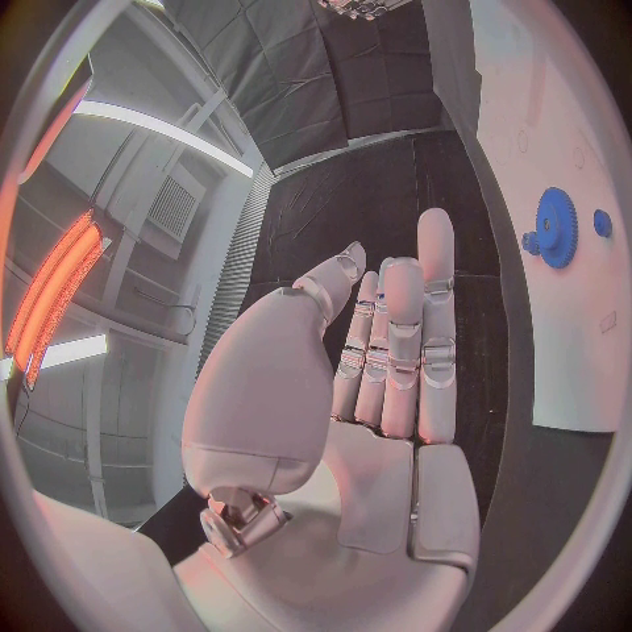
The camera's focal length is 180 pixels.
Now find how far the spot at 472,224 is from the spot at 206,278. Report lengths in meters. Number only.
1.9
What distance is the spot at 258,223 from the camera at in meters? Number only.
1.3
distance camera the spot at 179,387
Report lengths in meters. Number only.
1.2
